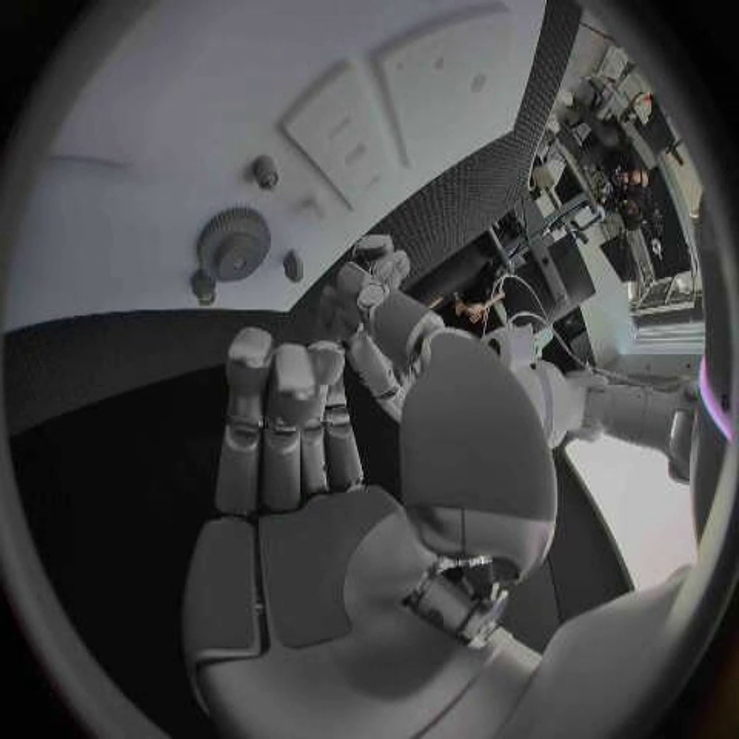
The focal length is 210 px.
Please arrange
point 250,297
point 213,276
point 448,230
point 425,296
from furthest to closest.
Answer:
point 425,296
point 448,230
point 250,297
point 213,276

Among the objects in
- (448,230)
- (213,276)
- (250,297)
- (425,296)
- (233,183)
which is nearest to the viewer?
(233,183)

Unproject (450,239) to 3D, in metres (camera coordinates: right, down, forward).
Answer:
(0.199, -0.238, 0.419)

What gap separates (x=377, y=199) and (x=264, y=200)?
120 millimetres

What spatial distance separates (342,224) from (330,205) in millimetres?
35

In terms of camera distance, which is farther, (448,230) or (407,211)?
(448,230)

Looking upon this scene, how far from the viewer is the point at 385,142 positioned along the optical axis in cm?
12.7

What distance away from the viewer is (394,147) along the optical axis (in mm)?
136

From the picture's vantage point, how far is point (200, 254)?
0.383 ft

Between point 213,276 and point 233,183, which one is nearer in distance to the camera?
point 233,183

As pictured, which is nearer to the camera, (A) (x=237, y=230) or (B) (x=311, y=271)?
(A) (x=237, y=230)

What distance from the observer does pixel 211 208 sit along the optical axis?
0.336 feet

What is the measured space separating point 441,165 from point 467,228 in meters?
0.279

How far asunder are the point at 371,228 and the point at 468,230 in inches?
12.75

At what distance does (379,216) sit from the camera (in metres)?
0.224

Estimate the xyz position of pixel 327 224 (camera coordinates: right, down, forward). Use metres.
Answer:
(-0.037, -0.118, 0.191)

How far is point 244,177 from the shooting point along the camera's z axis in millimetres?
100

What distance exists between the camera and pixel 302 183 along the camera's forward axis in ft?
0.436

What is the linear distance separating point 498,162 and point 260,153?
0.322m

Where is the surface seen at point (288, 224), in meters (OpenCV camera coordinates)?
(-0.067, -0.103, 0.161)

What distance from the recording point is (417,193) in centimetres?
22.2

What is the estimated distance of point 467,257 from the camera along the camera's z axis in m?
1.070

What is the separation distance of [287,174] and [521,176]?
1.407 feet
